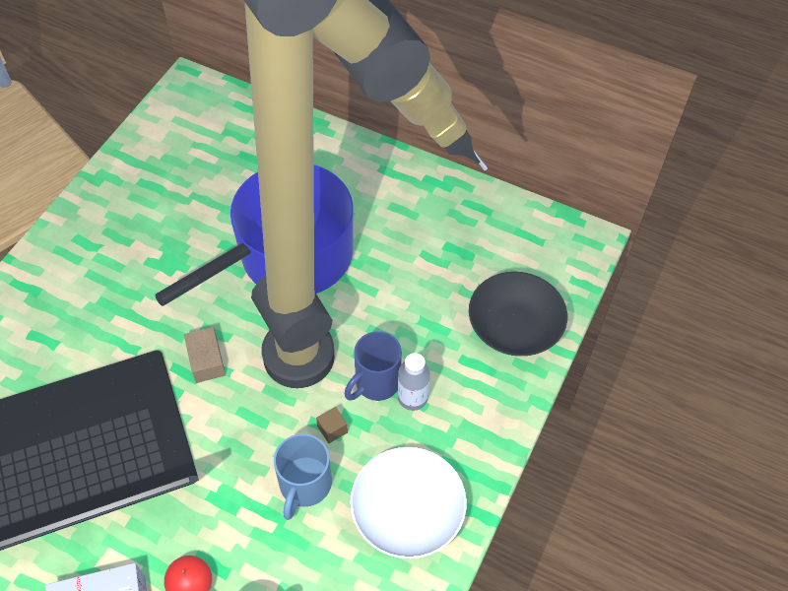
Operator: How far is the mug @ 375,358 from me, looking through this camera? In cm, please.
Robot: 153 centimetres
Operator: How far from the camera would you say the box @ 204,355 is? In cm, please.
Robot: 150 centimetres
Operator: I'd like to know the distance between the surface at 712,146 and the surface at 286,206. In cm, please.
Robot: 192 centimetres
